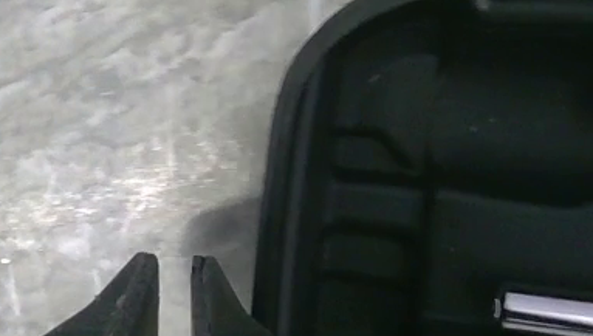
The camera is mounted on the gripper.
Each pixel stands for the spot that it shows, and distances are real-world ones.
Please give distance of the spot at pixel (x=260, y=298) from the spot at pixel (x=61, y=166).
Best guess: 6.3 cm.
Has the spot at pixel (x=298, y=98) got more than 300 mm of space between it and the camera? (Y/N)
N.
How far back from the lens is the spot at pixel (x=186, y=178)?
Looks like 16.2 cm.
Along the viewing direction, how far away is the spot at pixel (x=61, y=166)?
16.5 cm or so.
